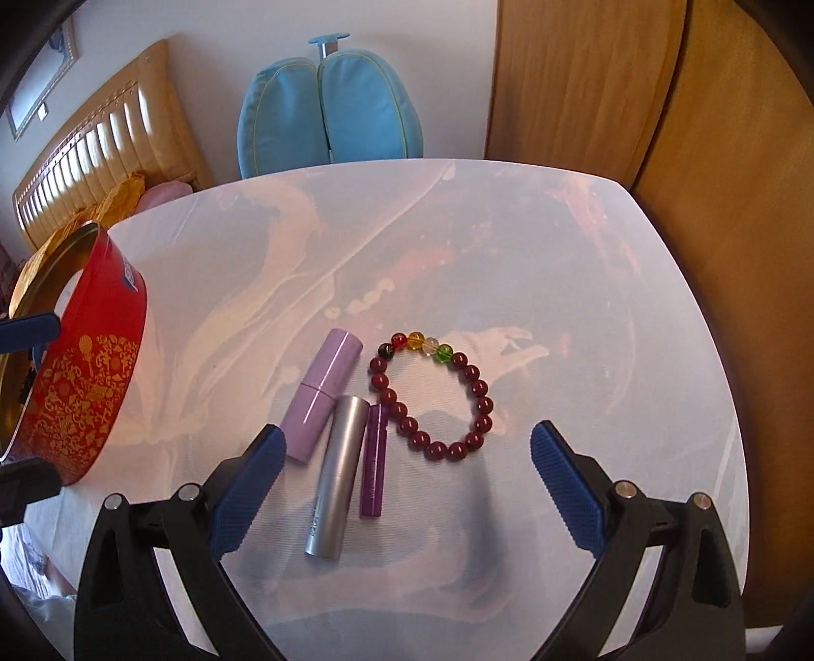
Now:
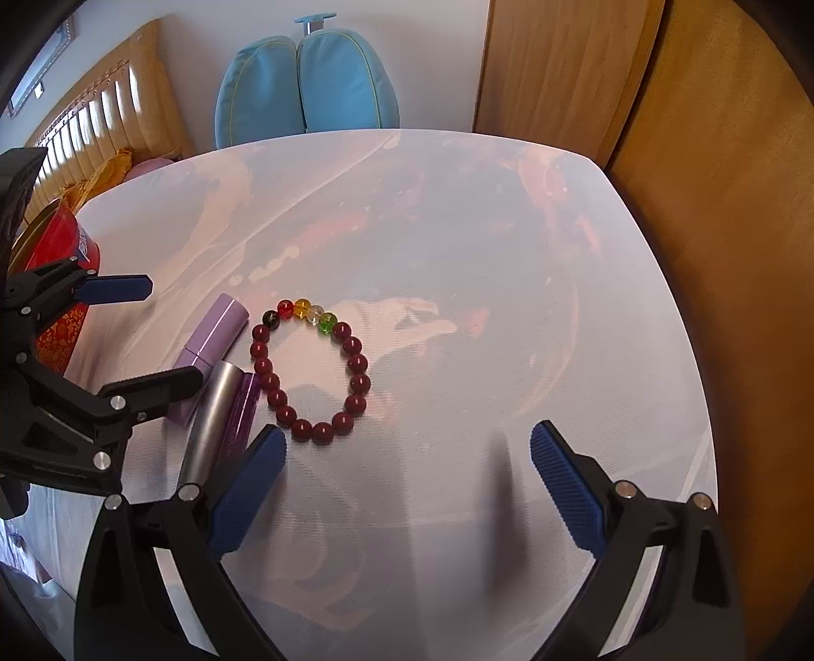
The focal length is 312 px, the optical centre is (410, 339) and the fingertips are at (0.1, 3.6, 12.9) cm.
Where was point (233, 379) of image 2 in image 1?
[361, 411]
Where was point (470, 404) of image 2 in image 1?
[568, 415]
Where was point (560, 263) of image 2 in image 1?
[615, 286]
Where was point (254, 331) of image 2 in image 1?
[372, 364]
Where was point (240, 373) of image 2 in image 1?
[366, 405]
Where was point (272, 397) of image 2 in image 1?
[405, 425]
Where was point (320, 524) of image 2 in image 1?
[462, 534]
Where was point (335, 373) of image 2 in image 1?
[458, 398]
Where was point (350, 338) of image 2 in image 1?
[469, 367]
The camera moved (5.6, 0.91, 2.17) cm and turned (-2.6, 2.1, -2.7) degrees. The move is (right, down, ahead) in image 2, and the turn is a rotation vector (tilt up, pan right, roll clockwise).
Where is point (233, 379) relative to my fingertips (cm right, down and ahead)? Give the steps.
In image 1: (361, 411)
Lens distortion: too large to triangulate
Depth by eye ≈ 13.4 cm
Right of the camera ≈ -8.7 cm
Down from the camera ≈ 2.0 cm
From the fingertips = (right, down, depth) − fingertips = (-8.7, 2.0, 13.4) − (0.1, 3.6, 12.9) = (-8.8, -1.6, 0.5) cm
Between the fingers? no
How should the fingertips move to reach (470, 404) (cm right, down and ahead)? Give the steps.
In image 1: (568, 415)
Lens distortion: too large to triangulate
Depth by eye ≈ 14.5 cm
Right of the camera ≈ 2.9 cm
Down from the camera ≈ 3.2 cm
From the fingertips = (right, down, depth) − fingertips = (2.9, 3.2, 14.5) − (0.1, 3.6, 12.9) = (2.8, -0.4, 1.6) cm
Between the fingers? no
